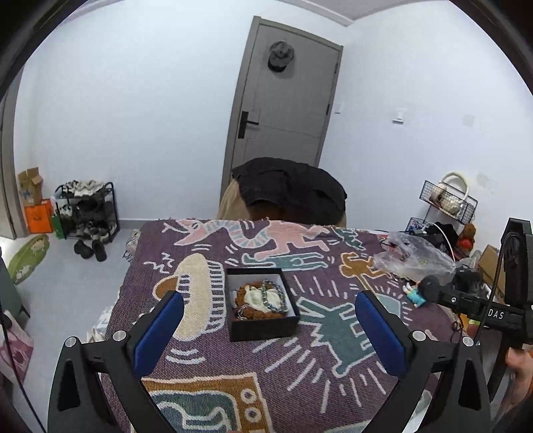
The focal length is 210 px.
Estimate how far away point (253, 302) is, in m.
0.34
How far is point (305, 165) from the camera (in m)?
0.89
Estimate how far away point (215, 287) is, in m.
0.39
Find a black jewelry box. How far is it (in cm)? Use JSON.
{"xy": [267, 328], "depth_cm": 28.5}
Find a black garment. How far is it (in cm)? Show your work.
Pixel: (306, 191)
Endpoints: (232, 173), (345, 205)
Apparent size = √((345 - 232)² + (205 - 173)²) = 117 px
Actual size ≈ 49.1 cm
Distance = focal length · actual size / apparent size = 210 · 49.1 / 117 = 88.1 cm
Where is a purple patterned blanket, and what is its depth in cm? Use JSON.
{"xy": [320, 379], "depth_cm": 24.7}
